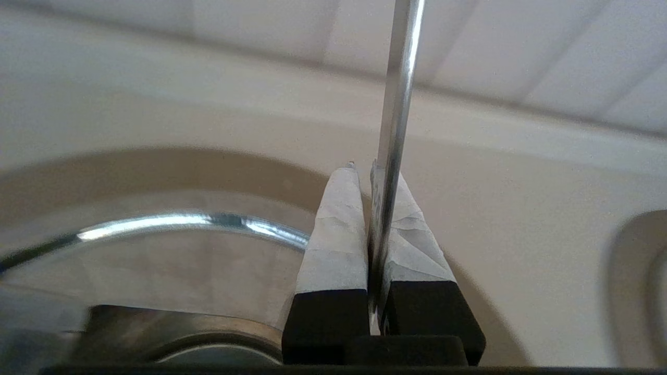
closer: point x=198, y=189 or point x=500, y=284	Point x=198, y=189
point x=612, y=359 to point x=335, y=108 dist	223 millimetres
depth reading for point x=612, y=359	186 millimetres
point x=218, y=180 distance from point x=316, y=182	55 millimetres
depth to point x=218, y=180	181 millimetres
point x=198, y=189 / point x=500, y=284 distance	178 millimetres
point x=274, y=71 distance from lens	225 millimetres
